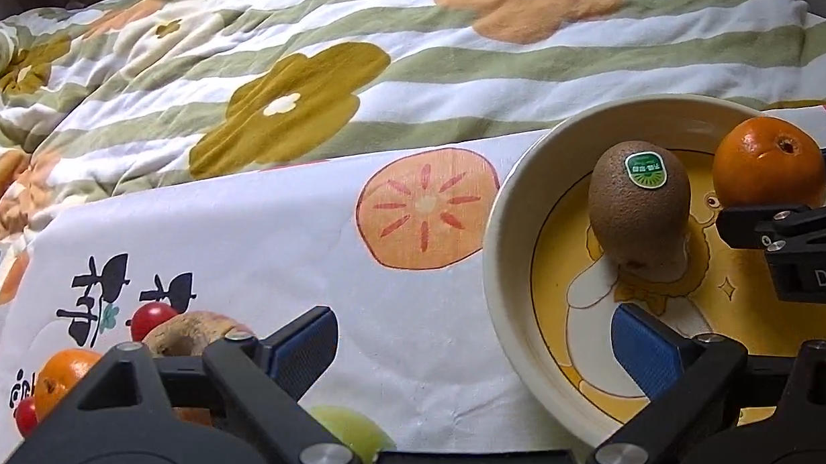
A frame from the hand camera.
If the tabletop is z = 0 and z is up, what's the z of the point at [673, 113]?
27 mm.
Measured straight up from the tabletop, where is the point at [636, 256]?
23 mm.
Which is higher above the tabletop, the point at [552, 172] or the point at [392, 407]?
The point at [552, 172].
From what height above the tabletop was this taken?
212 mm.
